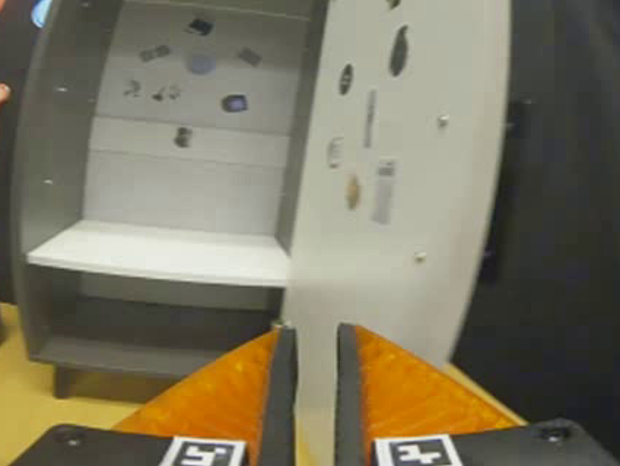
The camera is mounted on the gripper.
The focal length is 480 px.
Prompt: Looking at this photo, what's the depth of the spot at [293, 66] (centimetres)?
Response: 86.0 centimetres

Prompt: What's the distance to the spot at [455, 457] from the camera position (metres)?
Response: 0.076 metres

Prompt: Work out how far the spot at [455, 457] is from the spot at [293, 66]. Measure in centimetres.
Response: 88.7 centimetres

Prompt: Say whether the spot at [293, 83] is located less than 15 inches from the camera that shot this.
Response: no

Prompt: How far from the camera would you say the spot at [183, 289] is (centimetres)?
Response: 93.7 centimetres

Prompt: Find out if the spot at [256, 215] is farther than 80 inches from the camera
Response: no

